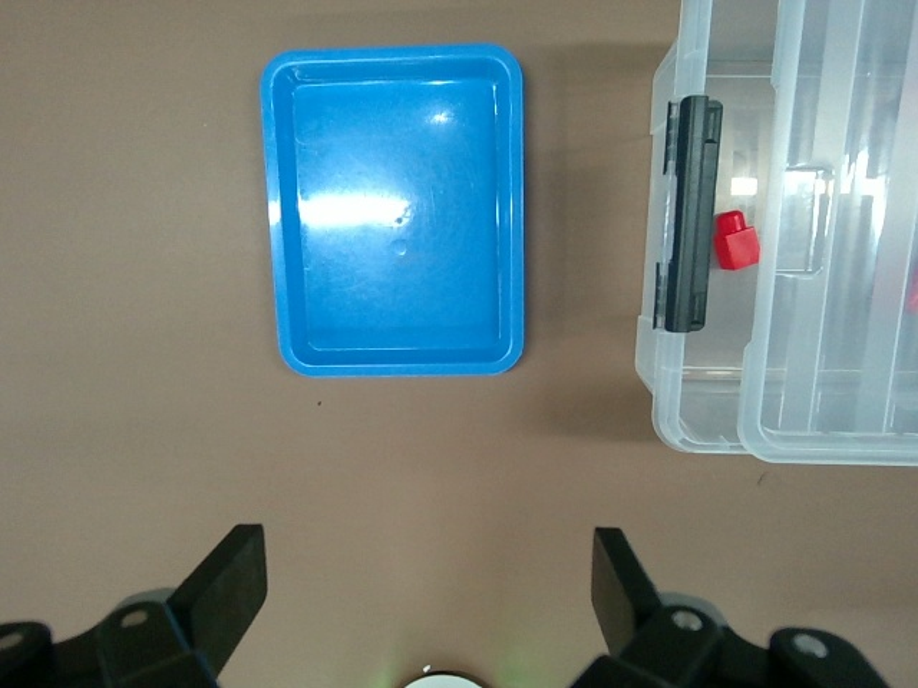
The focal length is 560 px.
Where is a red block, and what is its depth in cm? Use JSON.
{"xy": [735, 240], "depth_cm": 55.8}
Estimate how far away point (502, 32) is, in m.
0.56
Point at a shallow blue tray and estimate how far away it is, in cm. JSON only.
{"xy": [393, 144], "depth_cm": 58.7}
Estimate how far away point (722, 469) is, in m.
0.64
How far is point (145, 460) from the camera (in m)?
0.66
